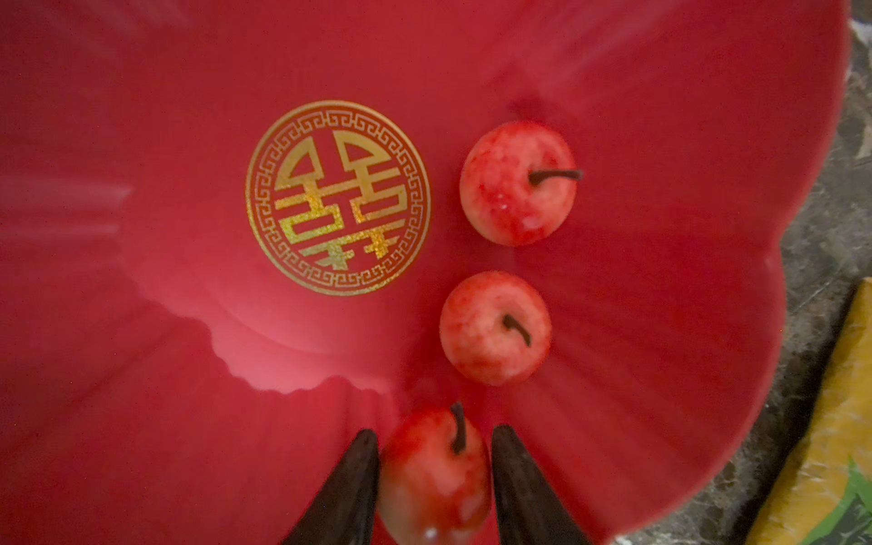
For the stemmed red fruit located at (519, 175) to end up at the red bowl located at (198, 375), does it shift right or left?
A. right B. left
Answer:
B. left
Does the stemmed red fruit located at (519, 175) need to move down or up in the image so that it reaches the red bowl located at (198, 375)?
A. up B. down
Answer:
B. down
